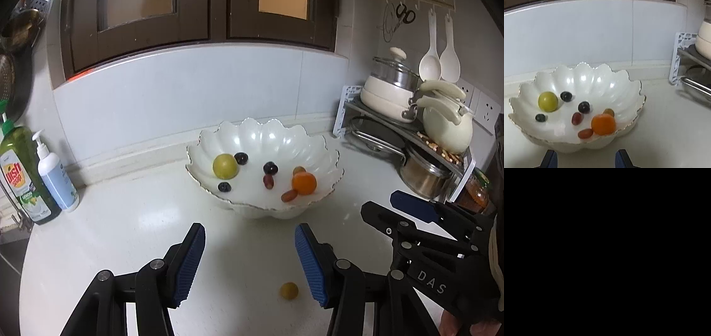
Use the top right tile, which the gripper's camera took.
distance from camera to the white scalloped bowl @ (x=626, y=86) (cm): 38
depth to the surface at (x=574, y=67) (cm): 47
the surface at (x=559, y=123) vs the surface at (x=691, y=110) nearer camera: surface at (x=559, y=123)
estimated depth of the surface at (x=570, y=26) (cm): 41
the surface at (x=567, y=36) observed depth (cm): 42
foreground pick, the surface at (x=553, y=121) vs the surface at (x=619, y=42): surface at (x=553, y=121)
